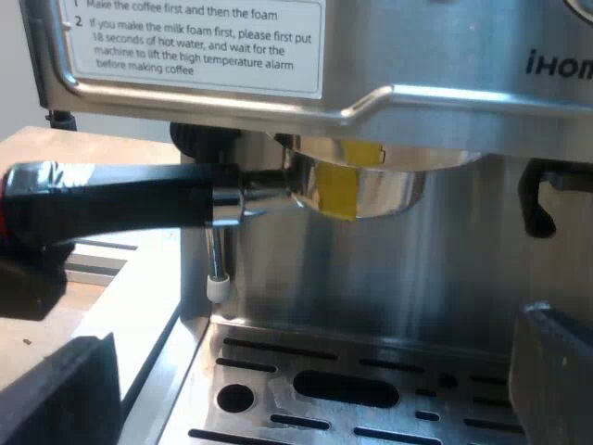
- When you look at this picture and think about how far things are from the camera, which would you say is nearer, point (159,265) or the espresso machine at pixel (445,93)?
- The espresso machine at pixel (445,93)
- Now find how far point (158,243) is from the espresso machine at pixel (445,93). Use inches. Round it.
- 12 inches
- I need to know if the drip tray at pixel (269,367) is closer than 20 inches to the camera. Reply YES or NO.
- YES
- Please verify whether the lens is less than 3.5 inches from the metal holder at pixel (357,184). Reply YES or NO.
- NO
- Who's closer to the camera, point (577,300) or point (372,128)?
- Point (372,128)
